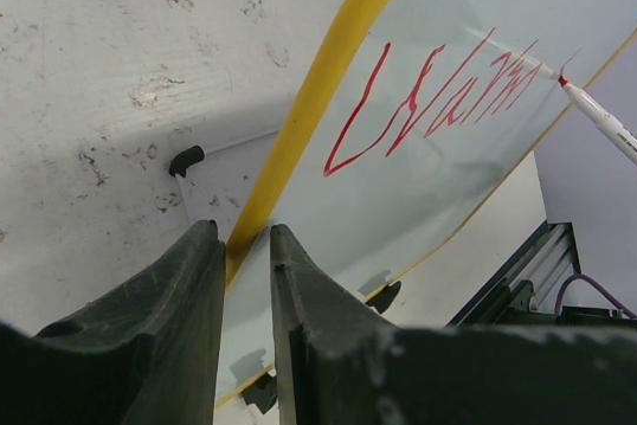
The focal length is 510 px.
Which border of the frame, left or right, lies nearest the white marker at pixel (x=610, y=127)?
right

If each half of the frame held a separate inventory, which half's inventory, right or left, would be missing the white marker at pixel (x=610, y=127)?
left

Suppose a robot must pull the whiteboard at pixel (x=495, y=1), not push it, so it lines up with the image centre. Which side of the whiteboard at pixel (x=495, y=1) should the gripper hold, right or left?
left

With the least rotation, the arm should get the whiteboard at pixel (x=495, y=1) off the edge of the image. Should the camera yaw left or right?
left

